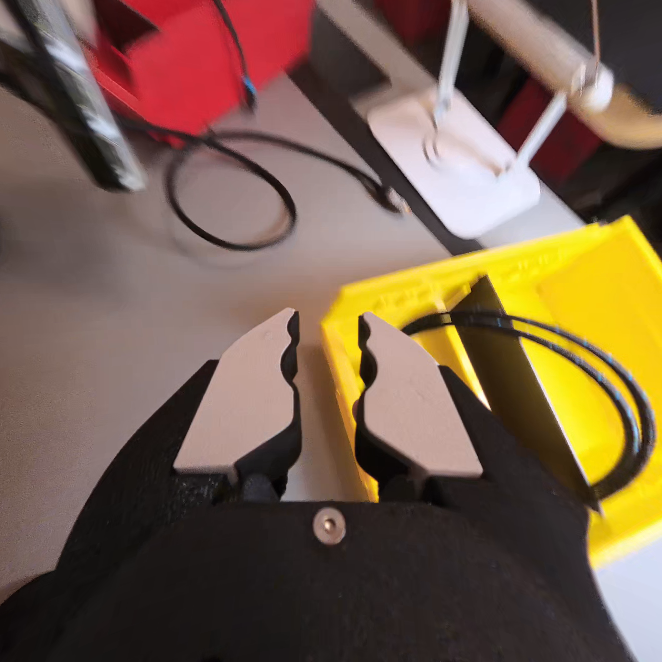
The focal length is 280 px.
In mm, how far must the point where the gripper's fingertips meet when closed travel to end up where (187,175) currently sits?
327

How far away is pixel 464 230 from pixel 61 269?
0.47m

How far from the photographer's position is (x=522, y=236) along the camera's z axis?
1.208 ft

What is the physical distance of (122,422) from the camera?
25.9cm

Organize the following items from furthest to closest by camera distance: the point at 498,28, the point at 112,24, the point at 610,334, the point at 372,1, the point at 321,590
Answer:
the point at 372,1, the point at 112,24, the point at 610,334, the point at 498,28, the point at 321,590

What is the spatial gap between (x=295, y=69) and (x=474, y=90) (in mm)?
1680

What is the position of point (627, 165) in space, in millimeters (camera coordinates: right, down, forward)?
(1560, -869, 1460)

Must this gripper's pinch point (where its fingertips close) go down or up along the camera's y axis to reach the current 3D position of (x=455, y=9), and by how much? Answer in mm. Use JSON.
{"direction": "up", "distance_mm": 322}

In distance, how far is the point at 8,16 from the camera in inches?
4.52

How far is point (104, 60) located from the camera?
373mm

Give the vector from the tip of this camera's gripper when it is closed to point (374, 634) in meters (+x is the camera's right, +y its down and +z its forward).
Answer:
(0.007, 0.050, -0.106)

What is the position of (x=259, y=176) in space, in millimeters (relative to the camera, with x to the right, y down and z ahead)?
(-91, -198, 355)

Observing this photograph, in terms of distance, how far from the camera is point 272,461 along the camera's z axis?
0.07 m

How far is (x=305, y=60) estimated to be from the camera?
42.4 cm

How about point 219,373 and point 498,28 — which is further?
point 498,28

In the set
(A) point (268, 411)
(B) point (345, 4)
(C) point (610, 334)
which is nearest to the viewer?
(A) point (268, 411)

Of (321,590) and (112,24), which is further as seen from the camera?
(112,24)

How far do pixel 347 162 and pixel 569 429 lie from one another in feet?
1.35

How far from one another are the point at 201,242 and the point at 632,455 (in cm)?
40.9

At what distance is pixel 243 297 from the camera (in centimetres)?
30.7

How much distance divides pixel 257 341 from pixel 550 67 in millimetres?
317

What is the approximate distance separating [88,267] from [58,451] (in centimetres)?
18.5

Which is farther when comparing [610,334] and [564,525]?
[610,334]

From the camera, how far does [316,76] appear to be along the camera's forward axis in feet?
1.37

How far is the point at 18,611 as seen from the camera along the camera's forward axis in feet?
0.65

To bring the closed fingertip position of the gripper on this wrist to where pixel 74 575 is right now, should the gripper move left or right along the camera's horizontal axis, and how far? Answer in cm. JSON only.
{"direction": "left", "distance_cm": 4.1}

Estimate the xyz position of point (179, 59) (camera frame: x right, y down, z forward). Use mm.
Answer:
(-155, -277, 284)
